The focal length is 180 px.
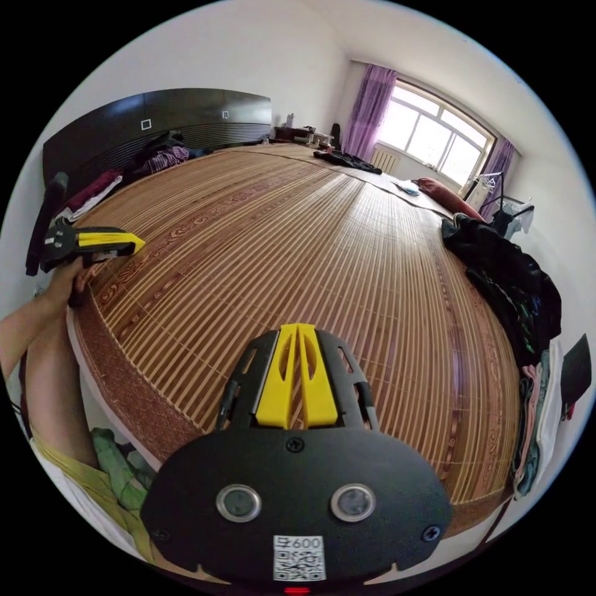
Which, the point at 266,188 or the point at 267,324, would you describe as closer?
the point at 267,324

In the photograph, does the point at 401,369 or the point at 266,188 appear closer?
the point at 401,369

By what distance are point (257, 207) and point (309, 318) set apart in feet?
1.091

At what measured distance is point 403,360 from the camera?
215 millimetres

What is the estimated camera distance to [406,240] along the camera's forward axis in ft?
1.434

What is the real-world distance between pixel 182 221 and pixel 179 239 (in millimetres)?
79

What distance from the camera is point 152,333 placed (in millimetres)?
182

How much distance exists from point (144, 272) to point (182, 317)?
0.132 m

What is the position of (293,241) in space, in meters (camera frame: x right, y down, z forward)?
(-0.002, -0.125, 0.333)

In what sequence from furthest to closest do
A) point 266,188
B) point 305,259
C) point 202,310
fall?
1. point 266,188
2. point 305,259
3. point 202,310

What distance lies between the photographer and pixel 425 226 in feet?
1.825

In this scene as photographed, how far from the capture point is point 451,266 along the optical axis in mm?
385

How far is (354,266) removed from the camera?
31.7 cm

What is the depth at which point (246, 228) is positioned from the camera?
0.334 meters

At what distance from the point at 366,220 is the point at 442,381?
44.4cm

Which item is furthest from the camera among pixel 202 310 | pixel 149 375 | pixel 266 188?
pixel 266 188

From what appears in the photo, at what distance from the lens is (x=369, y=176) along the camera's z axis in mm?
931

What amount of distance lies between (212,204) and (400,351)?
518 millimetres

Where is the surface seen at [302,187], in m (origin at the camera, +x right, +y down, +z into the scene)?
(0.027, -0.404, 0.530)

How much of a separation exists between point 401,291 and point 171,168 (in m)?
1.124

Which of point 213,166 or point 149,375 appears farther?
point 213,166

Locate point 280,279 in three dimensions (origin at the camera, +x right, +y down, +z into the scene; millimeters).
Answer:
(-21, -39, 269)

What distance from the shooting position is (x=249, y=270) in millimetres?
268
